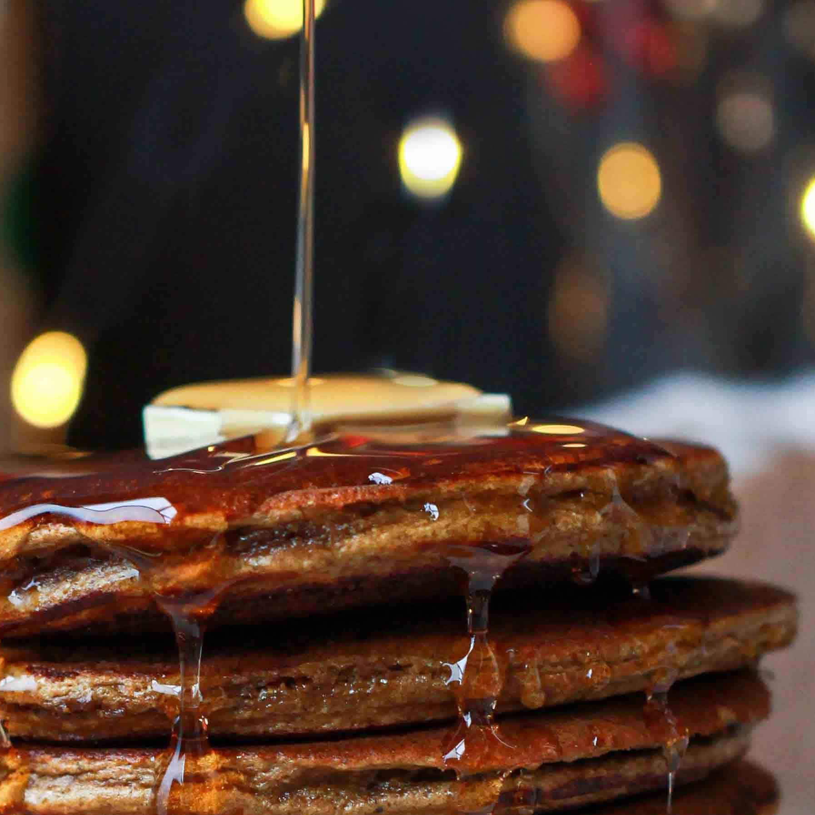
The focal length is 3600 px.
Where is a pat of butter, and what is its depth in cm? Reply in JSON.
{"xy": [328, 408], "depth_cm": 43.1}
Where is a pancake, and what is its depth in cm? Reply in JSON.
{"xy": [339, 666], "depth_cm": 39.2}
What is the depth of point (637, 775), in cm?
40.7
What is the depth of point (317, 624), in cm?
40.0
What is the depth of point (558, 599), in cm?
41.2
